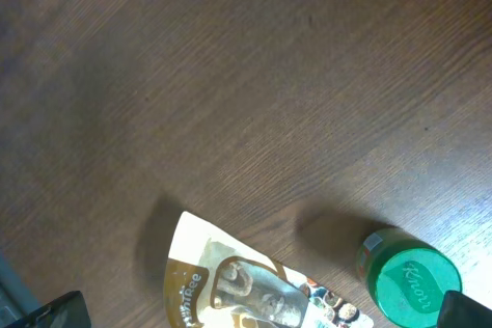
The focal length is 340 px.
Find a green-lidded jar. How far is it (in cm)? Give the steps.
Pixel: (407, 273)
Opposite edges: (381, 308), (428, 244)
Span in pixels = sqrt((428 - 381)^2 + (308 - 244)^2) = 79 px
Real span ≈ 6.0 cm
Depth = focal length * real span / span in pixels = 340 * 6.0 / 79 = 25.8 cm
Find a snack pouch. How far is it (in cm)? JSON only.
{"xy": [236, 296], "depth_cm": 31.3}
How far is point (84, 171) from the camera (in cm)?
35.7
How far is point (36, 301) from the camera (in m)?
0.370
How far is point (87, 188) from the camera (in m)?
0.358
